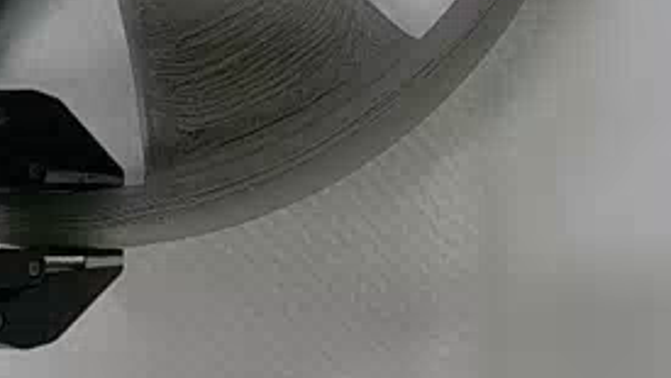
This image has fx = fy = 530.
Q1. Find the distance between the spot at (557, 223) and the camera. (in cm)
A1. The z-distance from the camera to the spot at (557, 223) is 18.2 cm.

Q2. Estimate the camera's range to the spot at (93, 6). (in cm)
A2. The spot at (93, 6) is at a depth of 18.7 cm.

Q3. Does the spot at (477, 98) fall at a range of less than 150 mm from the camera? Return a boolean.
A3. False

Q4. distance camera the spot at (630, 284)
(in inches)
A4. Along the camera's viewing axis, the spot at (630, 284) is 7.1 in out.

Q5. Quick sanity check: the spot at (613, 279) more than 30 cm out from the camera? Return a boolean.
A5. False

